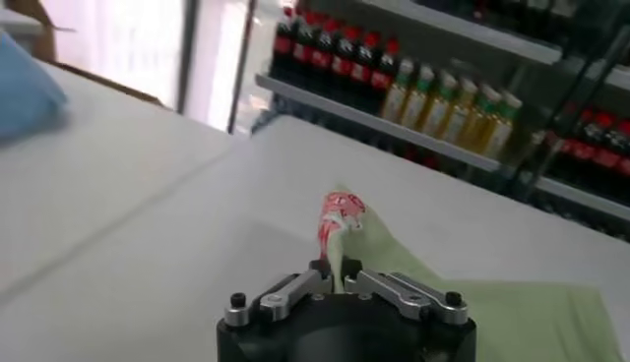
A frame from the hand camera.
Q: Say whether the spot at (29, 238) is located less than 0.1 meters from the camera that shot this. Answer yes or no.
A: no
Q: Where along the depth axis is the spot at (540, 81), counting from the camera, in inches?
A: 40.0 inches
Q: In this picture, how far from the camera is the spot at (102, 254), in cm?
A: 25.8 centimeters
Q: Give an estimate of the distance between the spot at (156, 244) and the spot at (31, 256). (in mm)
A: 84 millimeters
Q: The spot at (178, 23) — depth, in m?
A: 1.833 meters
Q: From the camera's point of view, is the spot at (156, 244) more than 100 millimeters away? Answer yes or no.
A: yes
